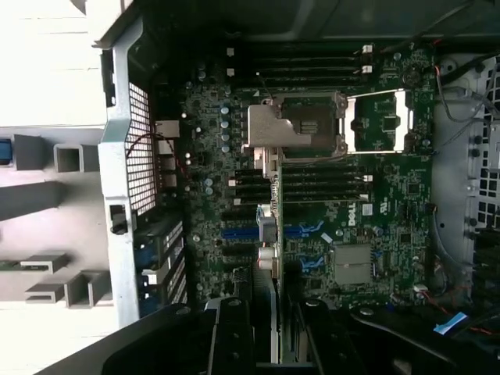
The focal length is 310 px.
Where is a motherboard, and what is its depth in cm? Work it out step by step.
Pixel: (355, 205)
Edge pixels: (300, 271), (306, 43)
Size in pixels = √((306 − 300)² + (271 − 43)²) = 228 px
Real size ≈ 25.5 cm
Depth = focal length × real size / size in pixels = 310 × 25.5 / 228 = 34.7 cm
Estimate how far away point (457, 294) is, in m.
0.365
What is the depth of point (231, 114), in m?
0.338
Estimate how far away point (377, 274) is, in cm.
36.1
